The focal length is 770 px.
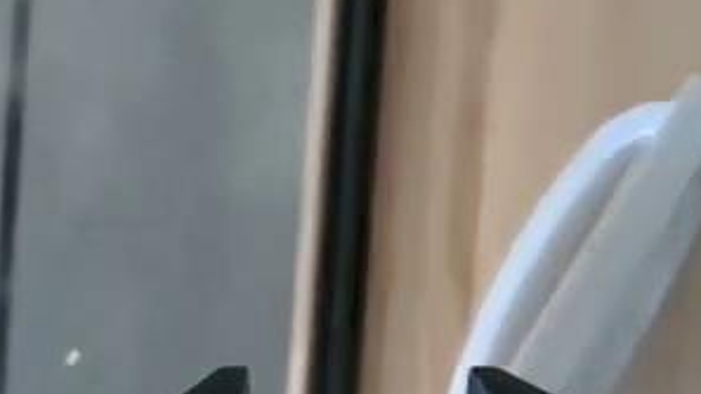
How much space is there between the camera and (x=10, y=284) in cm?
183.1

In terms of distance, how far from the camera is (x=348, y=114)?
0.380 meters

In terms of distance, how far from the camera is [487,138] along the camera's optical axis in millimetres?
356

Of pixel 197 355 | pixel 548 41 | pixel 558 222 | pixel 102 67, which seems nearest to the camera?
pixel 558 222

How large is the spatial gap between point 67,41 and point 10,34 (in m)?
0.239

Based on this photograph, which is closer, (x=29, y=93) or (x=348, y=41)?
(x=348, y=41)

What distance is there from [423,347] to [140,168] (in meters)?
1.378

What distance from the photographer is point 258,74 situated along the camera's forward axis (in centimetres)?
149.6

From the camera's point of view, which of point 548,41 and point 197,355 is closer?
point 548,41

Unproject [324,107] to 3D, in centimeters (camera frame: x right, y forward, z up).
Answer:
(-1.4, 38.4, 4.4)

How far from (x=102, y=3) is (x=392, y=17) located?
1.545 m

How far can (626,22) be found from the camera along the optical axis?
1.082 ft

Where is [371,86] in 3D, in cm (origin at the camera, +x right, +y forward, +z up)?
(1.0, 38.7, 5.4)

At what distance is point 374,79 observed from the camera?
0.390 m

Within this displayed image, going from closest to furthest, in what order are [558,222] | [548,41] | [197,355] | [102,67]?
[558,222], [548,41], [197,355], [102,67]

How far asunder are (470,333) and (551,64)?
12.2 centimetres

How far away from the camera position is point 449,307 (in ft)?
1.159

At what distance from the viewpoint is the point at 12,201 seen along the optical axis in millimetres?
1868

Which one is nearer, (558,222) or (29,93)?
(558,222)

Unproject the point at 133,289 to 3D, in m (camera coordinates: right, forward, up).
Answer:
(-0.467, 1.605, -0.198)

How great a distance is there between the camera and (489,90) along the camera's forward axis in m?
0.358

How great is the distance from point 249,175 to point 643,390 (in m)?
1.217

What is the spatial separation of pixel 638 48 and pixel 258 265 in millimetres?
1165
